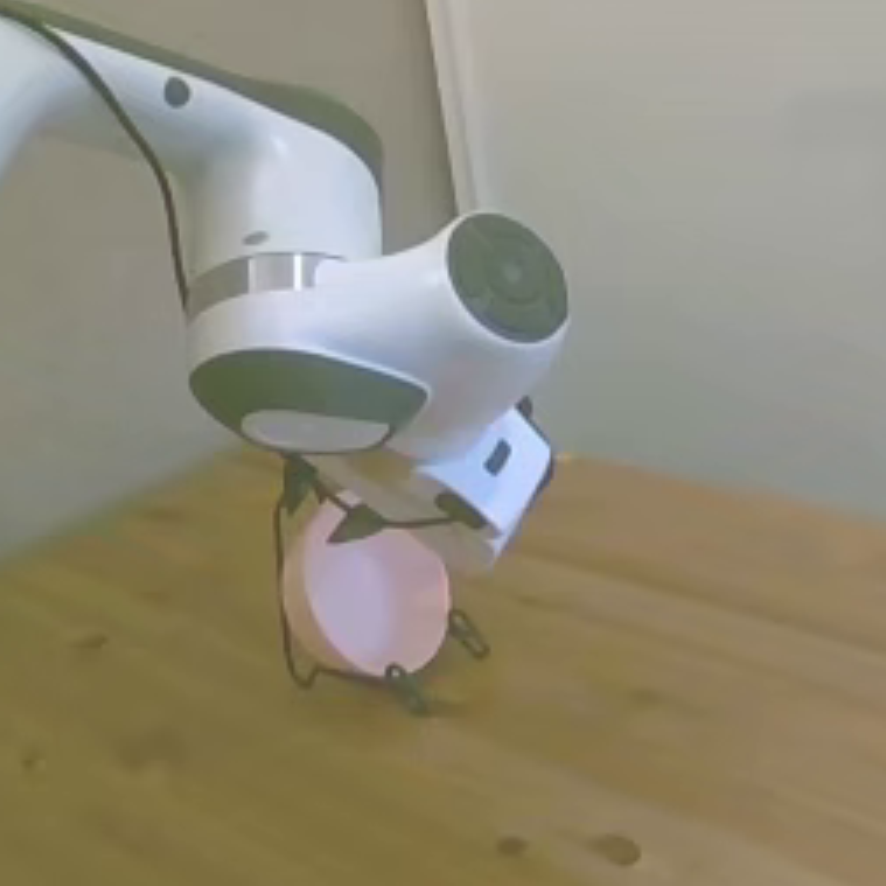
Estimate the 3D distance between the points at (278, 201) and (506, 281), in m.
0.116
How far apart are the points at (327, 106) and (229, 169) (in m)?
0.059
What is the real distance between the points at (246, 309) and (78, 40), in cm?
13.8
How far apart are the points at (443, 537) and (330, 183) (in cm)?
25.2
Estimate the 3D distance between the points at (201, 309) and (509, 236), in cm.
14.8
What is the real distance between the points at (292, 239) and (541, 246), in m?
0.118
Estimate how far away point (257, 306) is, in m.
0.626
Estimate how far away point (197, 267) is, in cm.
65.8
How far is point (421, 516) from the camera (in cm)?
80.8
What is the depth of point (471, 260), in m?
0.634
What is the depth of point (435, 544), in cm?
82.2
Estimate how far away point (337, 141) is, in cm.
68.4
